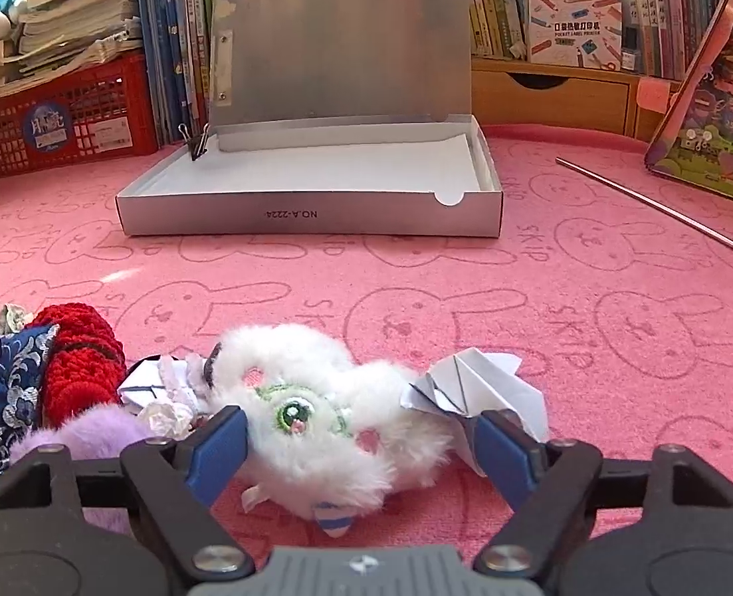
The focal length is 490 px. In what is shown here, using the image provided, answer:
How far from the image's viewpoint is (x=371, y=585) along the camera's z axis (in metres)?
0.052

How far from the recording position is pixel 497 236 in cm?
34.0

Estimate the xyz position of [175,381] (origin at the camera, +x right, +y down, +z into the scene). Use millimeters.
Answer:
(-82, 36, 198)

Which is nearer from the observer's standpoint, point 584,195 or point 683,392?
point 683,392

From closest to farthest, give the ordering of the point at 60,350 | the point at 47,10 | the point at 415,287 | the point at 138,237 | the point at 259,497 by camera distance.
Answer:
the point at 259,497 < the point at 60,350 < the point at 415,287 < the point at 138,237 < the point at 47,10

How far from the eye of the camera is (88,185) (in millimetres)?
512

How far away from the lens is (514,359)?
21.7 centimetres

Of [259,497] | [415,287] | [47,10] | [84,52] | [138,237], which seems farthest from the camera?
[47,10]

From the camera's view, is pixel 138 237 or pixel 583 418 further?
pixel 138 237

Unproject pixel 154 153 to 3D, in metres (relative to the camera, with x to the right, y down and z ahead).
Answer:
(-0.283, -0.193, 0.600)

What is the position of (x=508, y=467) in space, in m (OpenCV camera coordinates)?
(0.032, 0.038, 0.103)

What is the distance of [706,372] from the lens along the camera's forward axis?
0.215 metres

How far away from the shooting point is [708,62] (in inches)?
13.86

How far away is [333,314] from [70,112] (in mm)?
576

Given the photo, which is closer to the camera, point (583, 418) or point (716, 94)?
point (583, 418)

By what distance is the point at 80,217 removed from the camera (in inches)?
16.80

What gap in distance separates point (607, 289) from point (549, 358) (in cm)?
8.2

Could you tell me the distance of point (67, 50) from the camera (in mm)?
506

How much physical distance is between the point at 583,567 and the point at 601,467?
0.038 m

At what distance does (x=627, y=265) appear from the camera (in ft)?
1.002

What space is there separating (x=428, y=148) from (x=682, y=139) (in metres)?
0.274

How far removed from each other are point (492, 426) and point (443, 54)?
496mm

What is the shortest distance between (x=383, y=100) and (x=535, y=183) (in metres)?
0.210
